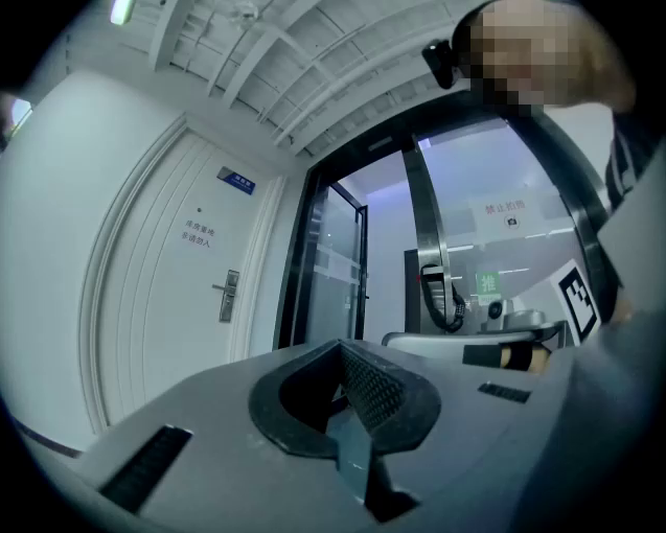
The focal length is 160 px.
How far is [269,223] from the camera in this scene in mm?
1160

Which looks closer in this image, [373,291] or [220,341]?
[220,341]

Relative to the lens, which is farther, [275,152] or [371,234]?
[371,234]

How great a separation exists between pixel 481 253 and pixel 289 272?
1.401m

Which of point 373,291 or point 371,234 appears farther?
point 371,234

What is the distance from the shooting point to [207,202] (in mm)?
831

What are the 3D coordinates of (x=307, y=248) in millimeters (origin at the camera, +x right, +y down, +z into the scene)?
(-197, -144, 1219)

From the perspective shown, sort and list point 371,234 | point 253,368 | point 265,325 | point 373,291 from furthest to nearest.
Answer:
point 371,234 > point 373,291 > point 265,325 > point 253,368

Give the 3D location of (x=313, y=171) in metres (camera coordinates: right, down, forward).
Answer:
(-0.231, -1.094, 1.649)

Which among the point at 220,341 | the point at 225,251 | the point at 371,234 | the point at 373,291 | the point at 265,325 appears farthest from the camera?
the point at 371,234

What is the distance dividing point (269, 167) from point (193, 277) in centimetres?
110.7

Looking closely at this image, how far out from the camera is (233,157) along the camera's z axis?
3.224 ft

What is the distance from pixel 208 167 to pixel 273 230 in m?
0.678

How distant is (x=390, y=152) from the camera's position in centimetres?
132.6

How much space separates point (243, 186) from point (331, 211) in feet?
2.869

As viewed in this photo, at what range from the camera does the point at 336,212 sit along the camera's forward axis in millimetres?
1659

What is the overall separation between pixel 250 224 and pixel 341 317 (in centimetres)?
111.3

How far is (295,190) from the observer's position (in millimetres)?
1468

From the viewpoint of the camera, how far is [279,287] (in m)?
1.165

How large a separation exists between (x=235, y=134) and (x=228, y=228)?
2.836 ft

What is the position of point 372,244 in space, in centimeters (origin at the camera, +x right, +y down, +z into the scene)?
(80.9, -45.9, 313.4)

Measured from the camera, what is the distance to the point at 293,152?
1522 millimetres

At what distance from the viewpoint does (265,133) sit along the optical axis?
122.1 centimetres
